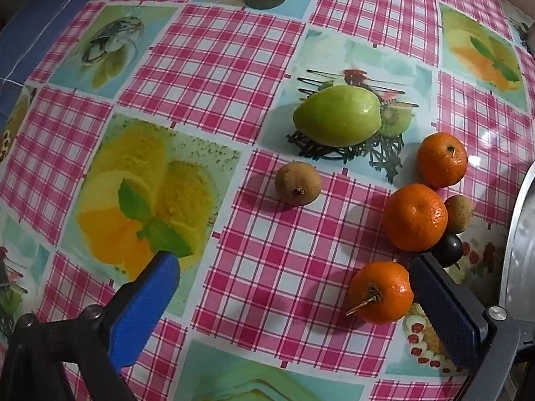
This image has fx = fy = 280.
Input: Which way would a fan aimed from the orange at (413, 213) at the kiwi at (298, 182) push the air, right or left as seen by the camera?
A) left
B) right
Output: A
Input: Looking at a see-through print of this image from behind, is the dark fruit at (449, 249) to the left or right of the green fruit at (341, 116)?
A) right
B) left
Output: B
Input: Making a two-panel strip of the kiwi at (298, 182) and the orange at (413, 213) arranged as they are in the photo, which panel goes on the left, the kiwi at (298, 182) or the orange at (413, 213)?
A) the orange
B) the kiwi
Output: B
Input: Loading items starting from the right side of the image, is the dark fruit at (449, 249) loaded before or after the green fruit at (341, 116)?
A) before
B) after
Output: A
